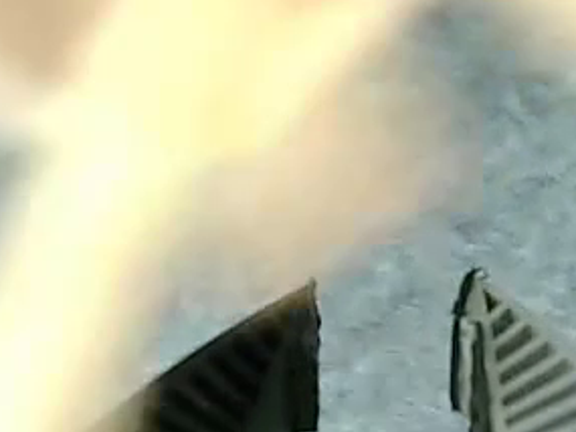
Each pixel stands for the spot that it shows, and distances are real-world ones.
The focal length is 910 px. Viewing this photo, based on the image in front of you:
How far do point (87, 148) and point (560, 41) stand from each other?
0.117 metres

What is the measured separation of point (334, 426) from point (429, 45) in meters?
0.107

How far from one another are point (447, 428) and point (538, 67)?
3.93 inches

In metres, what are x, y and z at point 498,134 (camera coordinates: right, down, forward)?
(0.050, -0.019, 0.213)

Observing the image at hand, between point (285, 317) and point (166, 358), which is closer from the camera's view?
point (285, 317)

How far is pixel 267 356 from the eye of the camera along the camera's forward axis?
11.8cm

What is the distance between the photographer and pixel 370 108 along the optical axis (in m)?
0.215

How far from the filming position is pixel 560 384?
105 millimetres

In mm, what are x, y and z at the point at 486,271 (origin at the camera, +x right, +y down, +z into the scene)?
(49, 14, 225)

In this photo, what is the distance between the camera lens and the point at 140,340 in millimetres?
248

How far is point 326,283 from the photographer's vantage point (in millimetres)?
233

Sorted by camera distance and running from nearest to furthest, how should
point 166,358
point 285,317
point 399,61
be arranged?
point 285,317
point 399,61
point 166,358

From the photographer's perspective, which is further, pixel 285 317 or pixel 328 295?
pixel 328 295

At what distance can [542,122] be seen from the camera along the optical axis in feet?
0.691

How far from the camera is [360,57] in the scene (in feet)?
0.695

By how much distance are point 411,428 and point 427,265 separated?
0.048 metres

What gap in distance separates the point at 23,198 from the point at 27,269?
20 millimetres

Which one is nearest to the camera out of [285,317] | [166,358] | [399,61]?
[285,317]

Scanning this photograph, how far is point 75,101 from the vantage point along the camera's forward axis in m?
0.226

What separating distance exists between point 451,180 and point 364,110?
1.07 inches

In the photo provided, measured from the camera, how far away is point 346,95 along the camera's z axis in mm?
216

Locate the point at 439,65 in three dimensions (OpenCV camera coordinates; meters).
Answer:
(0.035, -0.035, 0.209)
